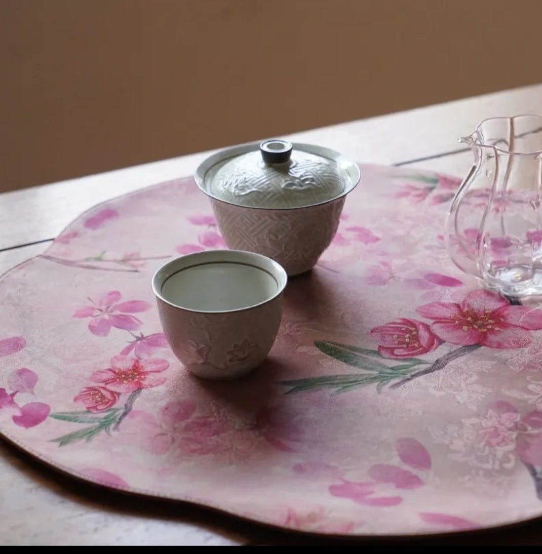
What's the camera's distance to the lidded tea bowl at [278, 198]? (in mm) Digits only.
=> 742
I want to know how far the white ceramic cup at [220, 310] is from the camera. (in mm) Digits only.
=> 721
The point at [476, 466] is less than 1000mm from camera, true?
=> yes
